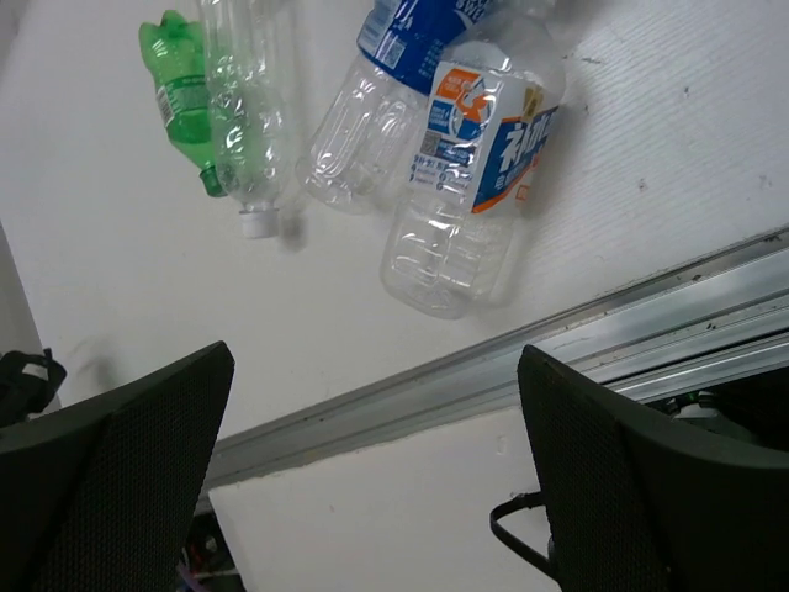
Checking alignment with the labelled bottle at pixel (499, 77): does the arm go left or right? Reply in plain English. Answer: From the hand's current position, the labelled bottle at pixel (499, 77) is to the right.
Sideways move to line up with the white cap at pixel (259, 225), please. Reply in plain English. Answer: Lining my fingers up with the white cap at pixel (259, 225) takes a sideways move of 10.7 cm to the left.
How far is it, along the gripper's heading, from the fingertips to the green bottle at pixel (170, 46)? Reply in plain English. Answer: Projected onto the approach axis, the distance from the fingertips to the green bottle at pixel (170, 46) comes to 35.1 cm.
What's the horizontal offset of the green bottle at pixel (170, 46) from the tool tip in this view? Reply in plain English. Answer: Measured sideways from the fingers, the position of the green bottle at pixel (170, 46) is 19.0 cm to the left.
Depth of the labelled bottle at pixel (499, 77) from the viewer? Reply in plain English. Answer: Looking through the camera, the labelled bottle at pixel (499, 77) is about 24.5 cm away.
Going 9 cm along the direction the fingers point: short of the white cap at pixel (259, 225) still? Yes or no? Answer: yes
